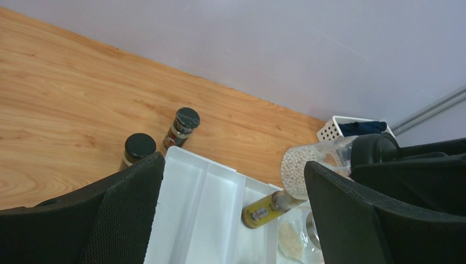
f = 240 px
Measured along the approach axis, the fingertips are short of the black-lidded jar near [187, 121] by 0.18 m.
The camera sees the bottle near [266, 209] at a depth of 0.39 m.
The side offset from the fingertips to the bottle near [266, 209] works out to 0.05 m to the right.
